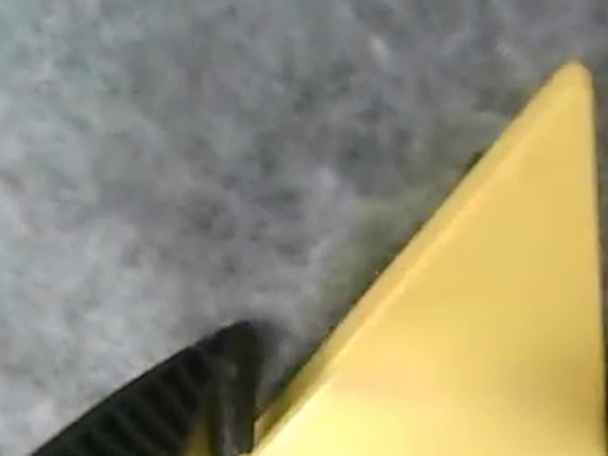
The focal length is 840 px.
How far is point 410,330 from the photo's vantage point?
0.109m

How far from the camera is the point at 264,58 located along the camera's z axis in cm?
10.2

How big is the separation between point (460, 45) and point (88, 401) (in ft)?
0.243

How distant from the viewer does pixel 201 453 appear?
0.342 feet

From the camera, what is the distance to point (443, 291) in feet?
0.351

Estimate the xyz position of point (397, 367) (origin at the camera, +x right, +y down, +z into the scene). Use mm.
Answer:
(12, 18, 109)

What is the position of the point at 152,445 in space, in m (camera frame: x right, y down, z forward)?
(-0.018, 0.025, 0.098)

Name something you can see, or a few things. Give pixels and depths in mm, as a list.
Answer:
- yellow triangle [475,399]: 109 mm

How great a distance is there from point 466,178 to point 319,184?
18mm

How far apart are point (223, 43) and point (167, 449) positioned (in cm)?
4.9

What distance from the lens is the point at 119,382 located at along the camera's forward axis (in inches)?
4.85

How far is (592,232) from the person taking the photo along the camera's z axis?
0.336ft

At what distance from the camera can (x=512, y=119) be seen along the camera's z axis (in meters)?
0.102

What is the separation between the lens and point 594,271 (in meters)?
0.104
